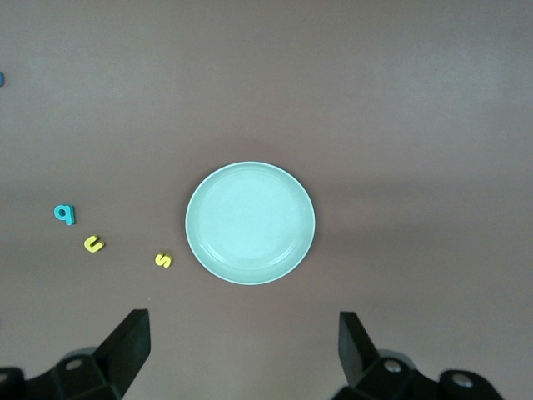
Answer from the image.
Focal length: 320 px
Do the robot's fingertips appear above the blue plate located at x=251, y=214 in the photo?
No.
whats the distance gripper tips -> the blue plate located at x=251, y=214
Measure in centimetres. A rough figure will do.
About 35cm.
